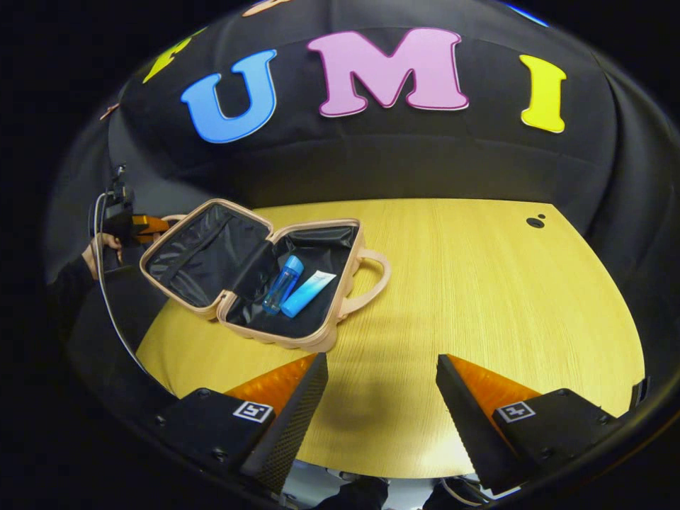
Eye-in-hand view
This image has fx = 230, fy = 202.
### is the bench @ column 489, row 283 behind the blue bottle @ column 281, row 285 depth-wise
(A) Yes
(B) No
B

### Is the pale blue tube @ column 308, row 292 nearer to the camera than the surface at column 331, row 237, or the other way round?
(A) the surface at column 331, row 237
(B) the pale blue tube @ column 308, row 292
B

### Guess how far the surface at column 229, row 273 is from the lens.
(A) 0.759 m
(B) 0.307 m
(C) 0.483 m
C

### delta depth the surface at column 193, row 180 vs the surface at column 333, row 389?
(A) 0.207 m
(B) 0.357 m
B

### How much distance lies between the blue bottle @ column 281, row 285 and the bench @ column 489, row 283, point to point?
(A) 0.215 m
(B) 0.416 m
B

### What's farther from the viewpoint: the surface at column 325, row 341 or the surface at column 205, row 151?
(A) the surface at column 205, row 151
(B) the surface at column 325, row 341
A

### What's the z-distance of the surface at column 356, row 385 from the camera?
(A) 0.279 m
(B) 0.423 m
A

